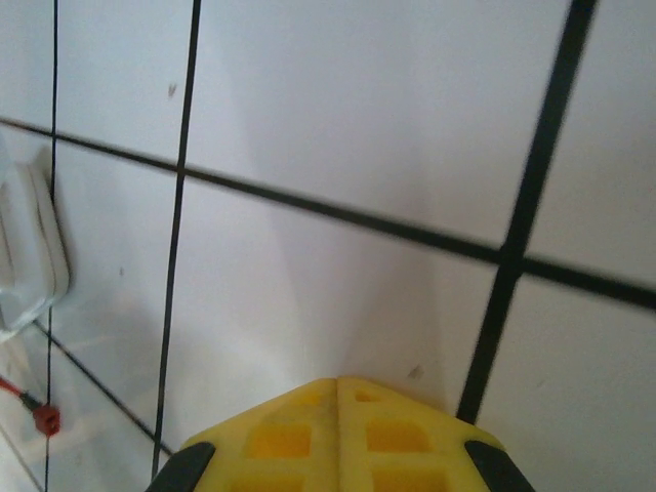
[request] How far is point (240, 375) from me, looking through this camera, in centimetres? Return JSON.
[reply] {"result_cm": 11.8}
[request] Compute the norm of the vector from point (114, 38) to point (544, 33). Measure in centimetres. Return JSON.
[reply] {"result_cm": 14.5}
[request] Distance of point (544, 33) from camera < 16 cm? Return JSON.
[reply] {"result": true}
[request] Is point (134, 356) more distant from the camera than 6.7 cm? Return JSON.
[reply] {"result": true}
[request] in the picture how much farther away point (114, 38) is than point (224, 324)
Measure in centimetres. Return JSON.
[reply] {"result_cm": 2.6}
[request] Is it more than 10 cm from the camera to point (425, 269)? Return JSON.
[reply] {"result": false}
